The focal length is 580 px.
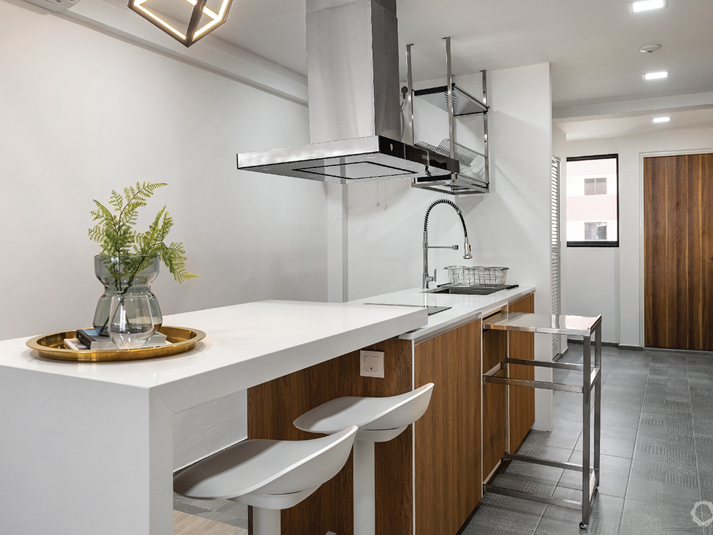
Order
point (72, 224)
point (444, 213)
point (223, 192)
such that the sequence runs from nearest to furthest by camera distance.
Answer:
point (72, 224) < point (223, 192) < point (444, 213)

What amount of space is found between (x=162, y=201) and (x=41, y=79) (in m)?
0.89

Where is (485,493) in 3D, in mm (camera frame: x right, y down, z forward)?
(637, 1121, 2914)

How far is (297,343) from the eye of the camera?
1369 millimetres

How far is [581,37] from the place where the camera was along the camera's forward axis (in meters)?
3.62

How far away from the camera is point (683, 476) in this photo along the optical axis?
10.4 feet

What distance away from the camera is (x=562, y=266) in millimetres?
6260

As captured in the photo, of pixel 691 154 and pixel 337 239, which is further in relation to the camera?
pixel 691 154

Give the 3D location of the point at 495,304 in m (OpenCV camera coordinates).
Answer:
(0.71, 0.19, 3.03)

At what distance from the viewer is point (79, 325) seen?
2.75 metres

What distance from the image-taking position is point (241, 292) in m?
3.87

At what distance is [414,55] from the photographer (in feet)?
12.8

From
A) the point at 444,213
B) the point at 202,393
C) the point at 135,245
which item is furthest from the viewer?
the point at 444,213

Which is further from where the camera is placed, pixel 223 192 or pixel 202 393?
pixel 223 192

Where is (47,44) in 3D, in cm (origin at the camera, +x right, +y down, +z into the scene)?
(-143, -103, 257)

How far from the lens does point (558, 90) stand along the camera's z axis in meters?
4.84

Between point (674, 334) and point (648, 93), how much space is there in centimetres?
301

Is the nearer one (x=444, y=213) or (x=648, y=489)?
(x=648, y=489)

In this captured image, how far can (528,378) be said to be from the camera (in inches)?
148

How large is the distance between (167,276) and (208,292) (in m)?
0.40

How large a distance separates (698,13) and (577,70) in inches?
42.4

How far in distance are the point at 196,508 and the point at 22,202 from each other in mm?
1622

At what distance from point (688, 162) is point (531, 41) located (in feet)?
12.7
